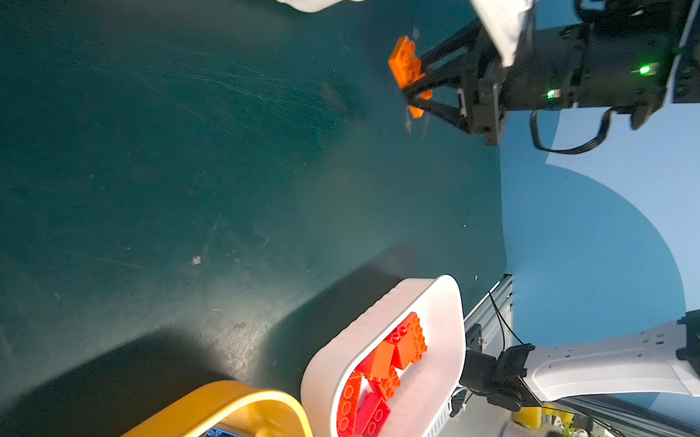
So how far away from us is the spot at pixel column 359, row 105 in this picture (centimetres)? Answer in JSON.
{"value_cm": 35.5}
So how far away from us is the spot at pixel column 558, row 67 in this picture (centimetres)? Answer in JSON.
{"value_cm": 24.3}
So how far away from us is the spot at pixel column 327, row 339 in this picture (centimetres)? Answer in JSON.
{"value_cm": 32.6}
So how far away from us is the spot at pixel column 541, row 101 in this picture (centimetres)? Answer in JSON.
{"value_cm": 25.8}
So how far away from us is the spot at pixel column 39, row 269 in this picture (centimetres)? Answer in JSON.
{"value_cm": 18.5}
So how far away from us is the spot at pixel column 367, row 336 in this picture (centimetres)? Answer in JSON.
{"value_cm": 30.1}
